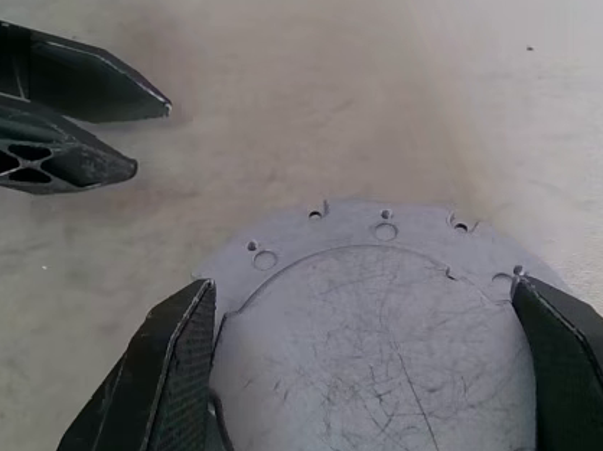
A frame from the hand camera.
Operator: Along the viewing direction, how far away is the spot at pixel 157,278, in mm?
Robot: 163 millimeters
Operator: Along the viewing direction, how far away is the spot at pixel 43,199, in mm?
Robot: 190 millimeters
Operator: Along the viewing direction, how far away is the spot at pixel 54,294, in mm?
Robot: 164 millimeters
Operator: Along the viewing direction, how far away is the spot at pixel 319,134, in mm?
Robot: 190 millimeters
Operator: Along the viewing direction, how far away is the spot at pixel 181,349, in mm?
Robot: 83 millimeters
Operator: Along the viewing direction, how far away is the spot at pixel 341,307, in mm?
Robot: 105 millimeters
